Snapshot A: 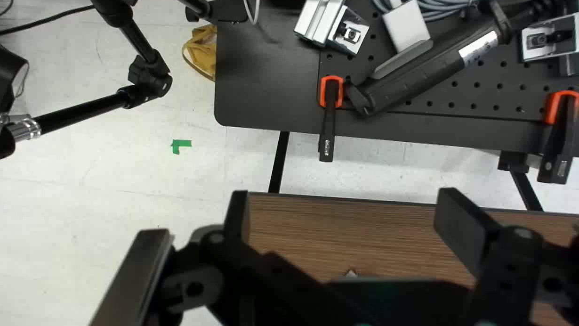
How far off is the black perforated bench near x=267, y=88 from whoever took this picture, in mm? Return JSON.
{"estimate_mm": 480}

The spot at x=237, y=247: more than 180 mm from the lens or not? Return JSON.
{"estimate": false}

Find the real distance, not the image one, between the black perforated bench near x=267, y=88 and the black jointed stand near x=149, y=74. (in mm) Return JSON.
{"estimate_mm": 152}

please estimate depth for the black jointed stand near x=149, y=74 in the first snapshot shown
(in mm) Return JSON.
{"estimate_mm": 419}

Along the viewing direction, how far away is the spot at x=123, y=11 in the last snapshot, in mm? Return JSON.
{"estimate_mm": 305}

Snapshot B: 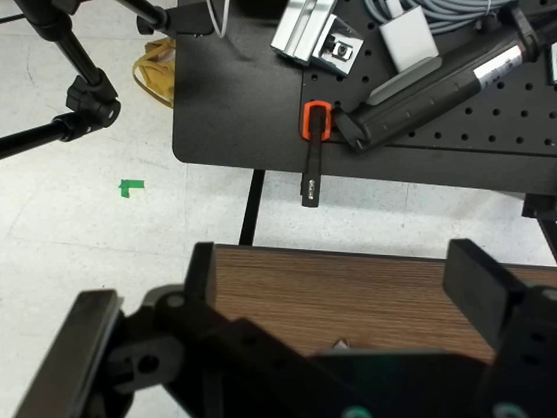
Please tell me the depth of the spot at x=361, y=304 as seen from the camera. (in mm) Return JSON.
{"estimate_mm": 498}

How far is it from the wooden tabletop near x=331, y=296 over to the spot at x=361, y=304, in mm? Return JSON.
{"estimate_mm": 36}

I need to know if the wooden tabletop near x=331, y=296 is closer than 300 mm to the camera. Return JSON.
{"estimate": false}

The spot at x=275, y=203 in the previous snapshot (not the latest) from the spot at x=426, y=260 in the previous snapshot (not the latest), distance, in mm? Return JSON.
{"estimate_mm": 228}

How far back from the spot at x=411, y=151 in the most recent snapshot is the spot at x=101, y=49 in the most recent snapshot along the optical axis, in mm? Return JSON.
{"estimate_mm": 730}

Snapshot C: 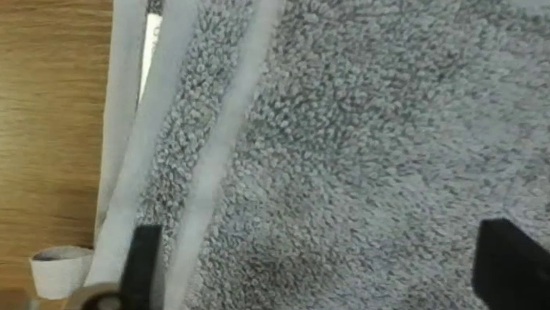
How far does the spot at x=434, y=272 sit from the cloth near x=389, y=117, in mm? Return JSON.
{"estimate_mm": 62}

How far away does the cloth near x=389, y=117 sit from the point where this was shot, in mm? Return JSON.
{"estimate_mm": 209}

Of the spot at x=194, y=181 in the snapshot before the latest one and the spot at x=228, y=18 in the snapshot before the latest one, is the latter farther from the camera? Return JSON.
{"estimate": false}

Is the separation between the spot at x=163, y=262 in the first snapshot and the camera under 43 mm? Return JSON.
{"estimate": false}

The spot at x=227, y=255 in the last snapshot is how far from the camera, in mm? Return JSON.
{"estimate_mm": 226}

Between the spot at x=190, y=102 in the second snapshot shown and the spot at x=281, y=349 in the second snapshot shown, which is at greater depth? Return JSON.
{"estimate": "spot at x=190, y=102 in the second snapshot shown"}

